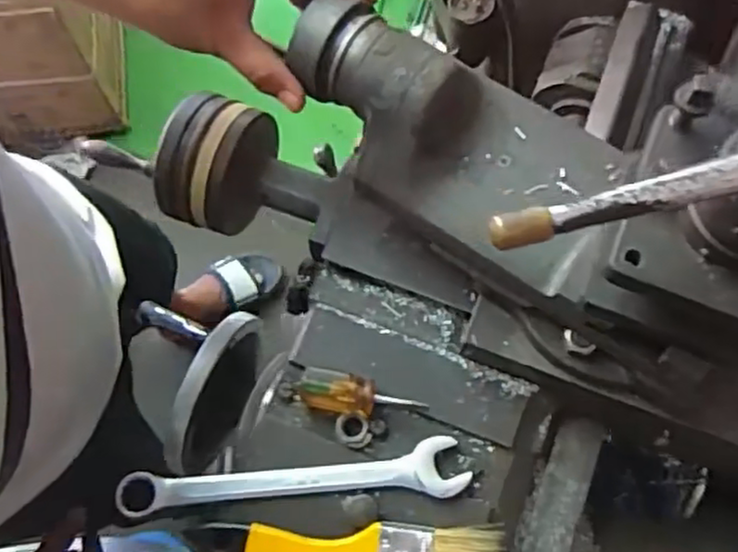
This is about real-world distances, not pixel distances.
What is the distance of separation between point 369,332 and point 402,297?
0.035 meters

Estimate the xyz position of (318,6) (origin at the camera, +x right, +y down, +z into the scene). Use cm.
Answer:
(-2.9, -15.7, 39.8)

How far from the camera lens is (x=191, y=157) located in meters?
0.496

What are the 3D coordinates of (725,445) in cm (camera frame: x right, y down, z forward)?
(22.1, 10.5, 42.5)

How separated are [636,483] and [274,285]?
861 millimetres

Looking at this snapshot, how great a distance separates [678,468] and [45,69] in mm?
1310

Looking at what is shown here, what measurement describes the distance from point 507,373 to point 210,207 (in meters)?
0.246

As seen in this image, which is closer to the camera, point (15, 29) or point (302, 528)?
point (302, 528)

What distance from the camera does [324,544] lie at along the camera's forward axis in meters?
0.427

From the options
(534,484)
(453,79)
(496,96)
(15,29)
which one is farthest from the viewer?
(15,29)

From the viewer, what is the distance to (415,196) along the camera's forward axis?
0.414 metres

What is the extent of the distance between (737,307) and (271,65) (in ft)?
0.932

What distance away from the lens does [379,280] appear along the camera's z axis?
0.488 meters

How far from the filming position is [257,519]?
1.431ft

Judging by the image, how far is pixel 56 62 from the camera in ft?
4.426

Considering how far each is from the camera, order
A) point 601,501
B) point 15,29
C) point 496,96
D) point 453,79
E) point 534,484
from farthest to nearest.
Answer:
point 15,29 → point 601,501 → point 534,484 → point 496,96 → point 453,79

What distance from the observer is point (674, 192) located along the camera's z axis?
0.264 m

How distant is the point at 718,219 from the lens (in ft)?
1.009

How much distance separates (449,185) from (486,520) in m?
0.212

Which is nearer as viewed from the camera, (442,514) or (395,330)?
(442,514)

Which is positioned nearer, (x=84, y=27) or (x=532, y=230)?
(x=532, y=230)

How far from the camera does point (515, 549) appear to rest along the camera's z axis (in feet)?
1.524

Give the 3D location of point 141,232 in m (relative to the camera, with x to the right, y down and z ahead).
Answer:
(-0.285, -0.055, 0.860)
